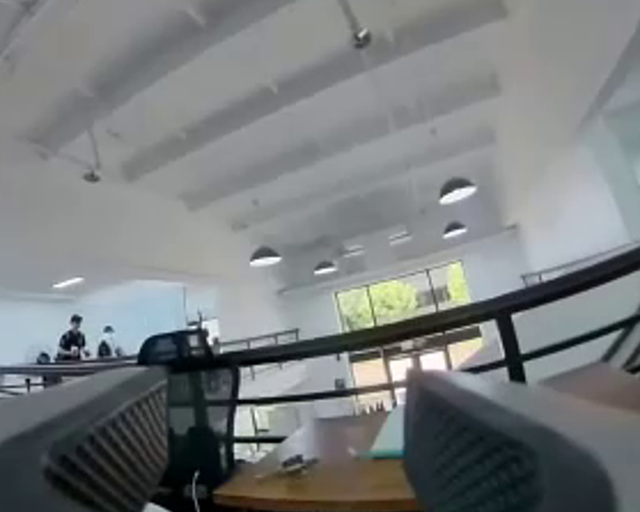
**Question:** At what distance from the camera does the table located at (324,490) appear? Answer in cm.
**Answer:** It's about 67.9 cm away.

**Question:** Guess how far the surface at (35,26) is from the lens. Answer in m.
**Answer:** It's roughly 1.711 m from the lens.

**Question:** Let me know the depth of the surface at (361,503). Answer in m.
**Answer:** It's about 0.612 m away.

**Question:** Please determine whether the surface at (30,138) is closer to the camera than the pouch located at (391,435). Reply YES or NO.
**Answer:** NO.

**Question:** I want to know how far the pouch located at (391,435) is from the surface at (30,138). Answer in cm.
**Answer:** It's about 473.9 cm.

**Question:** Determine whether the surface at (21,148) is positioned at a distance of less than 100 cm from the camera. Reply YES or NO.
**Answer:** NO.

